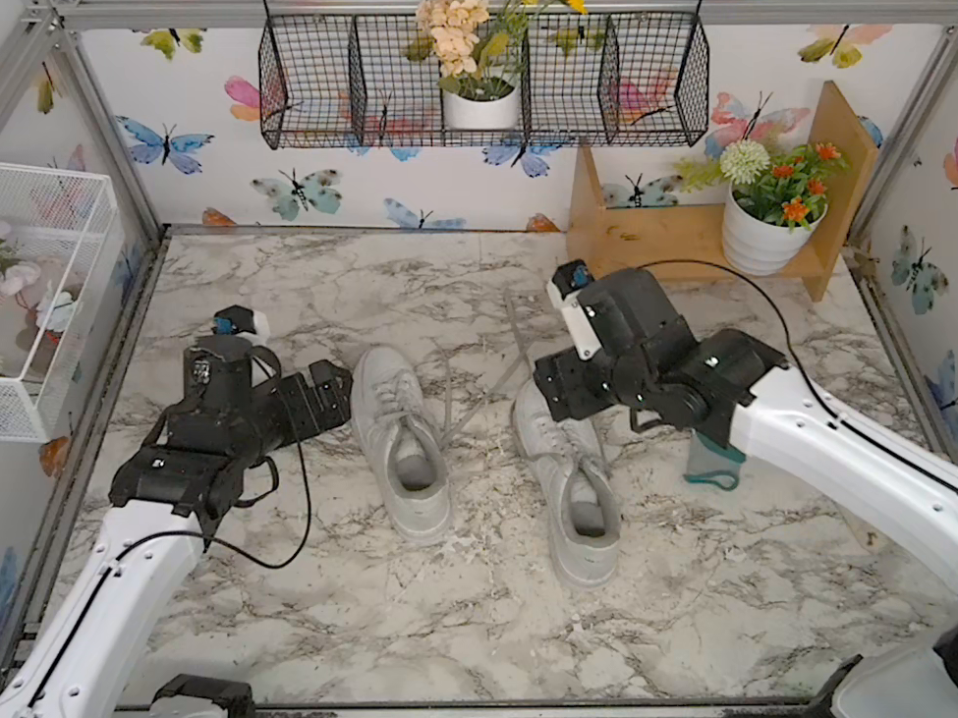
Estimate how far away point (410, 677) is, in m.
0.807
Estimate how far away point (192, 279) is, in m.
1.173
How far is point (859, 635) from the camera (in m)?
0.831
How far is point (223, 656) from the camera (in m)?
0.822
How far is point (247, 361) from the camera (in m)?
0.631
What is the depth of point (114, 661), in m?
0.454
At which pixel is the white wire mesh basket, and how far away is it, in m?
(25, 261), 0.766 m
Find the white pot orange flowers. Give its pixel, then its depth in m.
(774, 198), 0.999 m
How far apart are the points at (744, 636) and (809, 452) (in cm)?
42.6
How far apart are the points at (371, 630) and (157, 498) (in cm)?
39.4
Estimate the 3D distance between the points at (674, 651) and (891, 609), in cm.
26.1
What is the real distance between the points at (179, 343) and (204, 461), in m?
0.574
